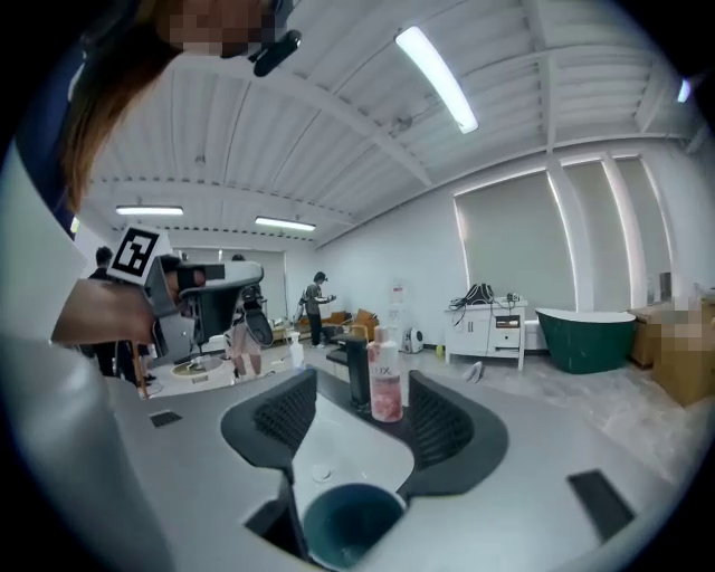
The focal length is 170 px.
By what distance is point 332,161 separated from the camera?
2.339 m

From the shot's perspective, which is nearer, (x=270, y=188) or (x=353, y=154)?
(x=353, y=154)

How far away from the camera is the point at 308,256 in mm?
5729

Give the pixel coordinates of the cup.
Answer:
(351, 527)

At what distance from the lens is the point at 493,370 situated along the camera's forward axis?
5.606ft

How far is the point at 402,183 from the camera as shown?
10.097ft

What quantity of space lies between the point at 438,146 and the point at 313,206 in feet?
8.990

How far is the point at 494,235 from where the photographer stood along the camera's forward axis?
234.6 centimetres

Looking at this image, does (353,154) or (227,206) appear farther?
(227,206)

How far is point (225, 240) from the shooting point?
13.394 ft

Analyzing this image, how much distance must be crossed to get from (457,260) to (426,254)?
0.646 m

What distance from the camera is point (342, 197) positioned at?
3.438 metres

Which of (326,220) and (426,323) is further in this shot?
(326,220)

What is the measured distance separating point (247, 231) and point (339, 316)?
379.5 centimetres

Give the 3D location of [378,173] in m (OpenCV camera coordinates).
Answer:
(0.357, -2.032, 2.738)

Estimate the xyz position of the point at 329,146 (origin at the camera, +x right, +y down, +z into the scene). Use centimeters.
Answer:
(-42.7, -200.5, 202.5)

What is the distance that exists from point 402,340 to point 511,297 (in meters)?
2.061

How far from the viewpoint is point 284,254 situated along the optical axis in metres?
5.273
